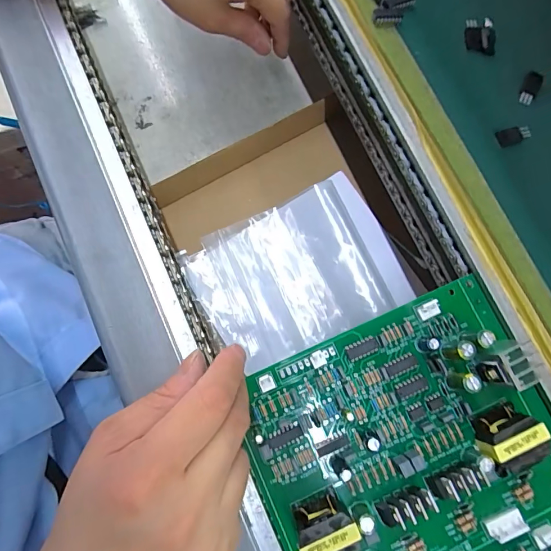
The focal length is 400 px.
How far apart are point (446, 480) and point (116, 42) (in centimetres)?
45.2

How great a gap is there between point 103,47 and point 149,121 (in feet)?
0.313

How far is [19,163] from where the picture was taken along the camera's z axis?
574 mm

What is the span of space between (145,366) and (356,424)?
120mm

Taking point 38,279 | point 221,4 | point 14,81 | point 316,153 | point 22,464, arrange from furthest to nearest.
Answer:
point 316,153
point 38,279
point 221,4
point 14,81
point 22,464

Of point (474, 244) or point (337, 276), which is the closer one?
point (474, 244)

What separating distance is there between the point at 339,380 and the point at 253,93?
28.1 cm

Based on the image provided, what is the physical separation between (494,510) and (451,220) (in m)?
0.163

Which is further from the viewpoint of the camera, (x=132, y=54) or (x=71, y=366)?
(x=132, y=54)

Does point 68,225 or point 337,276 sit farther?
point 337,276

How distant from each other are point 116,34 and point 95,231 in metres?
0.272

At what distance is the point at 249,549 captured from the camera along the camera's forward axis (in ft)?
0.649

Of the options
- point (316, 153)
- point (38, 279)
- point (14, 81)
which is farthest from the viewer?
point (316, 153)

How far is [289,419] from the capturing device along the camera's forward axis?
0.219 metres

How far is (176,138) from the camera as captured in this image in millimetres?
363

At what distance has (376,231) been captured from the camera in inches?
13.88

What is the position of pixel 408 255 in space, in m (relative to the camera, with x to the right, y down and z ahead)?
(0.116, -0.017, 0.344)

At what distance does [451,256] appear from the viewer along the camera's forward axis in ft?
0.807

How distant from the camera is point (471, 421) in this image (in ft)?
0.727

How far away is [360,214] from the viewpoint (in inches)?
13.91

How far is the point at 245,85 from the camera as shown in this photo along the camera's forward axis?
0.376 metres

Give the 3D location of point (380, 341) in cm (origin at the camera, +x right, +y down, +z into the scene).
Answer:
(6.0, 3.8, 22.6)

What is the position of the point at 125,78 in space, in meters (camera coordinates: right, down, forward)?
(-0.143, -0.188, 0.378)
